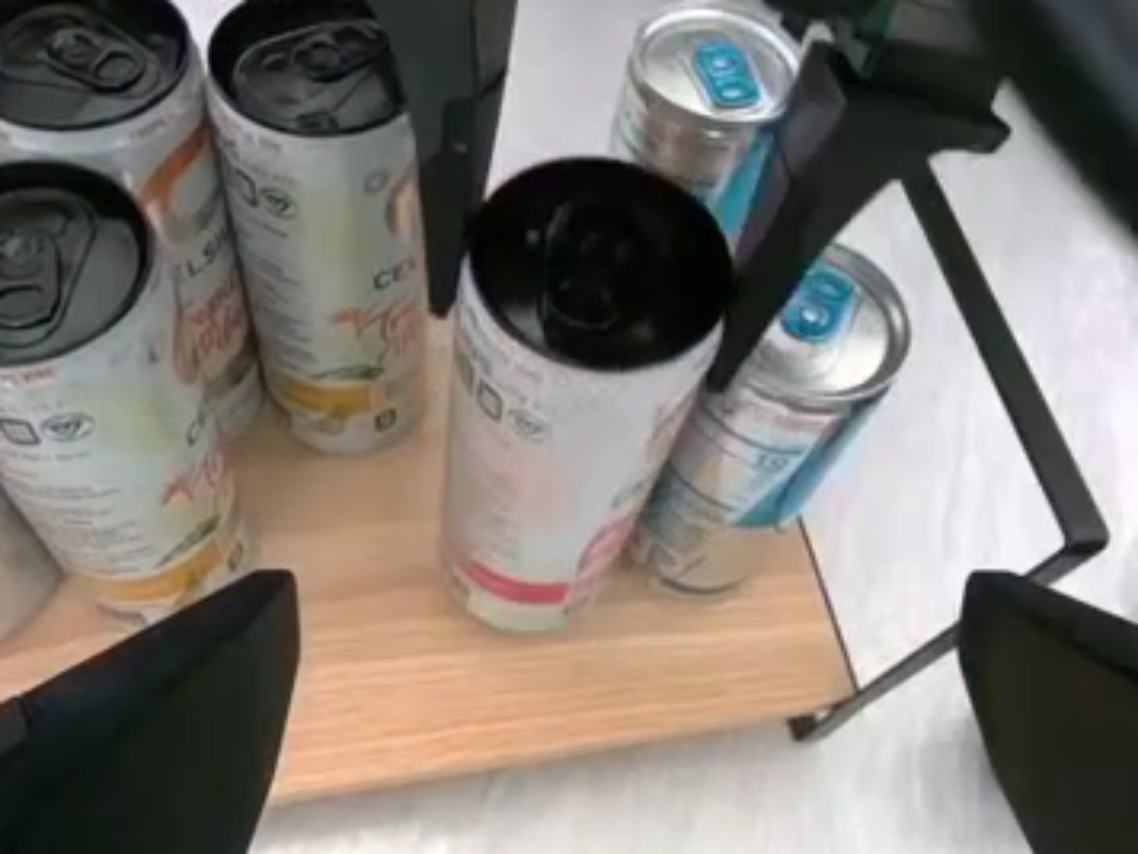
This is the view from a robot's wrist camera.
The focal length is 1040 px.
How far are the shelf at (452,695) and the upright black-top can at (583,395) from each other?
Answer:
about 16.0cm
